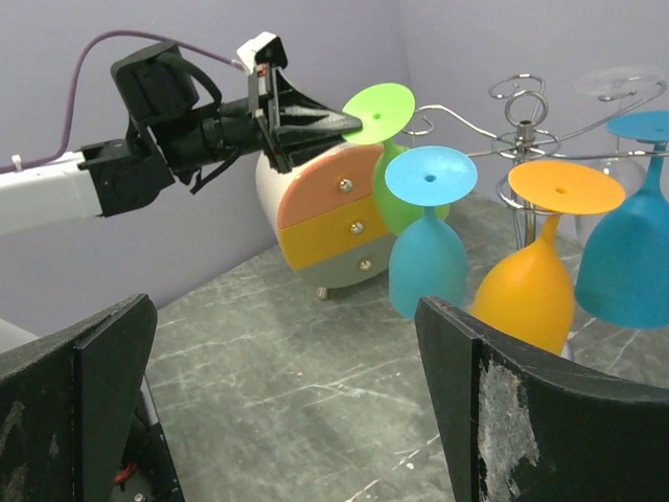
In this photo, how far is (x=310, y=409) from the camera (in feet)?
2.04

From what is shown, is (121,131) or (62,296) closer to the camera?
(121,131)

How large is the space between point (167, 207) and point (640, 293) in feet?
2.27

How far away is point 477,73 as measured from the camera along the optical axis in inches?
31.06

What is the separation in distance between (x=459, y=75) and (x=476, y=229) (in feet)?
0.91

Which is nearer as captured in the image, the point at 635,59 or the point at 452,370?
the point at 452,370

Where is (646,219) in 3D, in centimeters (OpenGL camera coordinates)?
(24.9, 2.6, -38.0)

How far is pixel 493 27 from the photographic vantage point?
715 millimetres

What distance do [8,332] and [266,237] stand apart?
1.765ft

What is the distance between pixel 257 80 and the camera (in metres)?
0.45

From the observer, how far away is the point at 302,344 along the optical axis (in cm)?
71.4

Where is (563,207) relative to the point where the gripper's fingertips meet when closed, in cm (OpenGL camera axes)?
(17.3, 4.8, -17.2)

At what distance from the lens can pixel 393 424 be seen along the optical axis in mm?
585

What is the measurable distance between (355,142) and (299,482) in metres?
0.41

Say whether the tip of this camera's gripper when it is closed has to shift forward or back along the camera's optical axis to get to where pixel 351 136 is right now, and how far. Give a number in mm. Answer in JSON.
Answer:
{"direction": "forward", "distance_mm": 284}

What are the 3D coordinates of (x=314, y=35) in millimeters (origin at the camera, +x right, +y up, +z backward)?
(-38, 383, -801)

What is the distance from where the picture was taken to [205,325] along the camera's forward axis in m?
0.79

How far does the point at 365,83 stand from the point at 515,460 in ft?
2.96

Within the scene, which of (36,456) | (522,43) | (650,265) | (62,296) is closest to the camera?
(36,456)

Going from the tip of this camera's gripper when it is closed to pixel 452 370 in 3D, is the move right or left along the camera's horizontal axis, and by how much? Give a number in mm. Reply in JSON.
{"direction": "right", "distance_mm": 46}

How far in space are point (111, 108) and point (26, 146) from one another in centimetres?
13.5

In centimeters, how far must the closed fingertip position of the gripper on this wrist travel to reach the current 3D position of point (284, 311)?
63.8

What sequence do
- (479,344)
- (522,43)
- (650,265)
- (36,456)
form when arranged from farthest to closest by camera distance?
(522,43) > (650,265) > (479,344) > (36,456)

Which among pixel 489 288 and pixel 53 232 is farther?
pixel 53 232

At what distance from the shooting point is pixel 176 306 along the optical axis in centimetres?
84.7

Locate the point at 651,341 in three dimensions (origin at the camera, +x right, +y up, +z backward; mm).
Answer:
(402, -115, -602)

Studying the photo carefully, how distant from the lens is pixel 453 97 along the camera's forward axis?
2.845ft
